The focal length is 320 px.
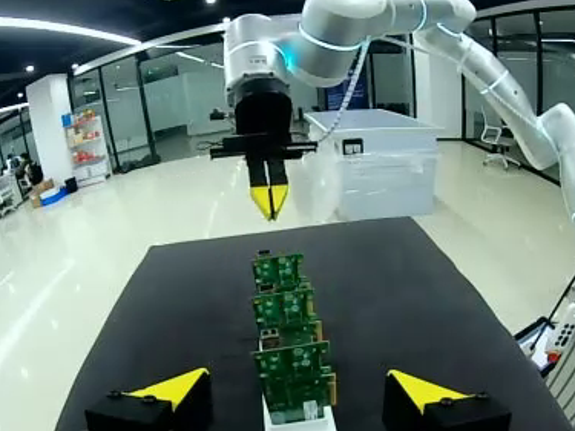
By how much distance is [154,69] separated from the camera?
518.5cm

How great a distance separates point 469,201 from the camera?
3.022 metres

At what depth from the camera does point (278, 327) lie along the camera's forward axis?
324mm

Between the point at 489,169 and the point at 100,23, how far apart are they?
20.147 ft

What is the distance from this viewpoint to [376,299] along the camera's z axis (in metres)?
0.522

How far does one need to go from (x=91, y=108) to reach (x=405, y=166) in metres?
5.784

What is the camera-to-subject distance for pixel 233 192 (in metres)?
3.720

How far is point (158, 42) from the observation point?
4955mm

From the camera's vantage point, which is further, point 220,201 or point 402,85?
point 402,85

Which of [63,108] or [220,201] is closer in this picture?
[220,201]

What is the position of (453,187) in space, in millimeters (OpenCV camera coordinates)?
(1919, -368, 3421)

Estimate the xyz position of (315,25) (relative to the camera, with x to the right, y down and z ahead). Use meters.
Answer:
(0.036, -0.288, 0.425)

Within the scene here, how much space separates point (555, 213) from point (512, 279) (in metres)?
1.727

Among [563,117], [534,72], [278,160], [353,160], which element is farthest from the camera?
[534,72]

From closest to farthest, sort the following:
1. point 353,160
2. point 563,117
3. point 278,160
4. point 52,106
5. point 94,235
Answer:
1. point 278,160
2. point 563,117
3. point 353,160
4. point 94,235
5. point 52,106

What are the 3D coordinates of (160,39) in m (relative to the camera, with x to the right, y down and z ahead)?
(-2.340, -3.289, 4.969)

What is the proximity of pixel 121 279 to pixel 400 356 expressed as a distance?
2.312 meters

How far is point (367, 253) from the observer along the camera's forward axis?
672 millimetres

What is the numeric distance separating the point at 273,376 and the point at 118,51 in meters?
6.613

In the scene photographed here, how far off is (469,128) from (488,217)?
3.393 meters

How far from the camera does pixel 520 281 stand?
1710 mm

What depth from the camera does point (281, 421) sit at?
28.1 cm

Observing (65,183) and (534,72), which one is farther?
(65,183)
